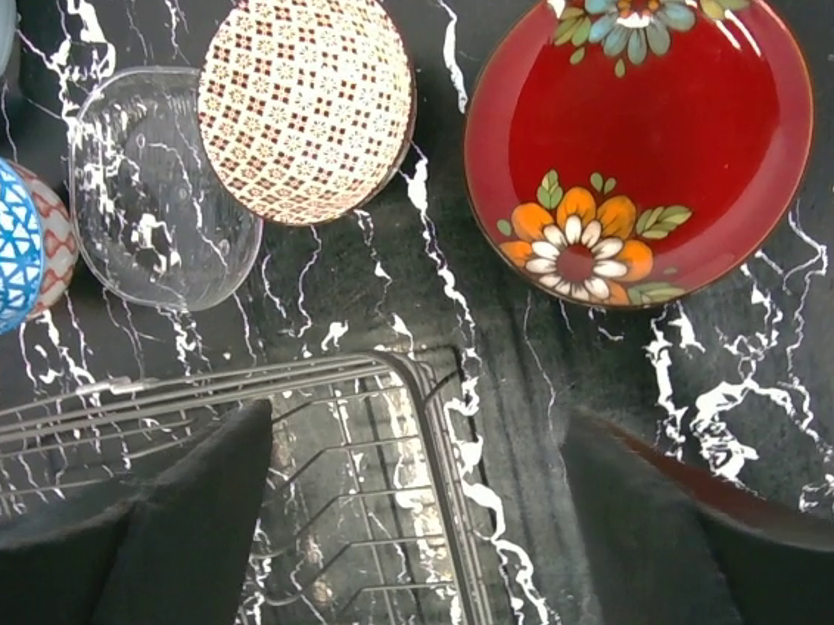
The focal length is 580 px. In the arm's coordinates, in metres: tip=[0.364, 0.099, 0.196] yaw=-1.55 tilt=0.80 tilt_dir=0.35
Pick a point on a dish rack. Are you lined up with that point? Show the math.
Dish rack: pixel (373, 587)
Where the gripper would land, going straight down: (523, 337)
Gap right in the picture ≈ -0.096 m
Gap up in the picture ≈ -0.167 m
Picture right, in the arm's axes = (cos(yaw), sin(yaw)) = (cos(-1.55), sin(-1.55)) = (0.021, -1.000)
Picture up, in the arm's axes = (-sin(yaw), cos(yaw)) = (1.000, 0.021)
Move = gap right * picture right + gap up * picture up = -0.096 * (0.021, -1.000) + (-0.167) * (1.000, 0.021) = (-0.169, 0.092) m
New position = tip + move = (0.364, 0.099) + (-0.169, 0.092) = (0.195, 0.191) m
Length of the move = sqrt((-0.169)^2 + 0.092^2) = 0.192 m
Lined up (within 0.02 m)? 0.192 >= 0.02, so no
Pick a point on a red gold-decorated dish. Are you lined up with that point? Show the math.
Red gold-decorated dish: pixel (641, 118)
Where the gripper would land, going straight down: (523, 337)
Gap right in the picture ≈ 0.059 m
Gap up in the picture ≈ 0.111 m
Picture right, in the arm's axes = (cos(yaw), sin(yaw)) = (cos(-1.55), sin(-1.55)) = (0.021, -1.000)
Picture up, in the arm's axes = (-sin(yaw), cos(yaw)) = (1.000, 0.021)
Move = gap right * picture right + gap up * picture up = 0.059 * (0.021, -1.000) + 0.111 * (1.000, 0.021) = (0.112, -0.057) m
New position = tip + move = (0.364, 0.099) + (0.112, -0.057) = (0.476, 0.042) m
Length of the move = sqrt(0.112^2 + (-0.057)^2) = 0.126 m
Lined up (within 0.02 m)? 0.126 >= 0.02, so no
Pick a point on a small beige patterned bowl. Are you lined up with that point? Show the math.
Small beige patterned bowl: pixel (307, 96)
Where the gripper would land, going straight down: (523, 337)
Gap right in the picture ≈ -0.111 m
Gap up in the picture ≈ 0.132 m
Picture right, in the arm's axes = (cos(yaw), sin(yaw)) = (cos(-1.55), sin(-1.55)) = (0.021, -1.000)
Picture up, in the arm's axes = (-sin(yaw), cos(yaw)) = (1.000, 0.021)
Move = gap right * picture right + gap up * picture up = -0.111 * (0.021, -1.000) + 0.132 * (1.000, 0.021) = (0.130, 0.114) m
New position = tip + move = (0.364, 0.099) + (0.130, 0.114) = (0.494, 0.213) m
Length of the move = sqrt(0.130^2 + 0.114^2) = 0.173 m
Lined up (within 0.02 m)? 0.173 >= 0.02, so no
